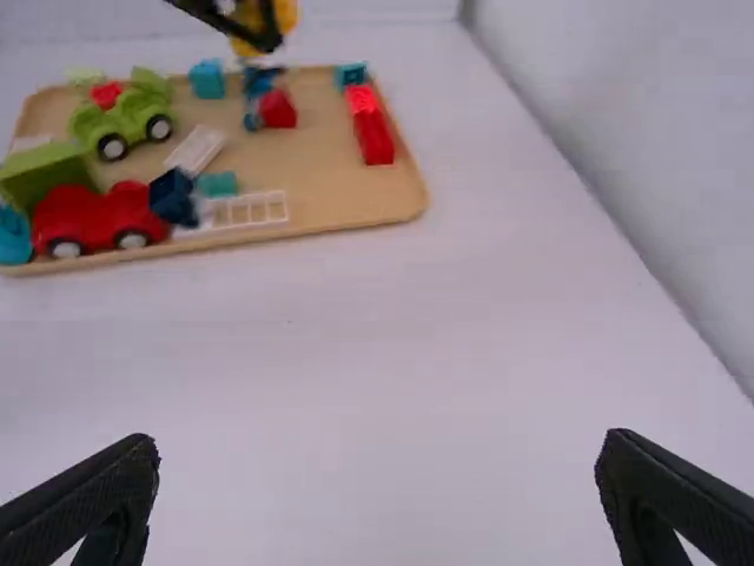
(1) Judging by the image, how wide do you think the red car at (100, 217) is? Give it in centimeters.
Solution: 4.7
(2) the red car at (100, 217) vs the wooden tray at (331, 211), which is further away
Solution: wooden tray
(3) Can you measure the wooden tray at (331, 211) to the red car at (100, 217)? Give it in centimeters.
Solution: 18.9
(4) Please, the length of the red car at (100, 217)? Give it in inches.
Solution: 3.8
